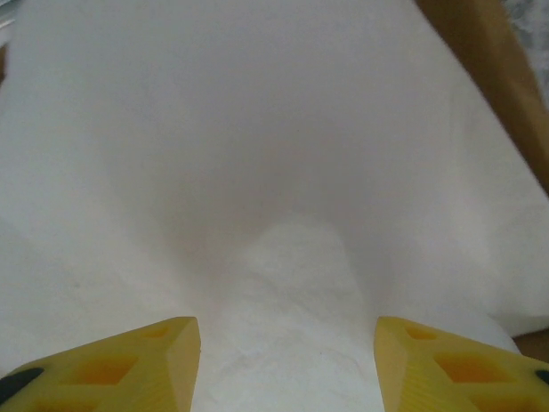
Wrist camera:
Operator: Camera-to-surface at (x=538, y=214) range?
(A) 21cm
(B) 66cm
(C) 12cm
(D) 37cm
Robot: (C)
Operator: Work out how far the surface at (x=149, y=233) is from the camera's viewpoint.
(A) 6cm
(B) 12cm
(C) 1cm
(D) 3cm
Robot: (B)
Operator: camera to the surface at (x=345, y=48) distance pls
(A) 6cm
(B) 21cm
(C) 11cm
Robot: (C)
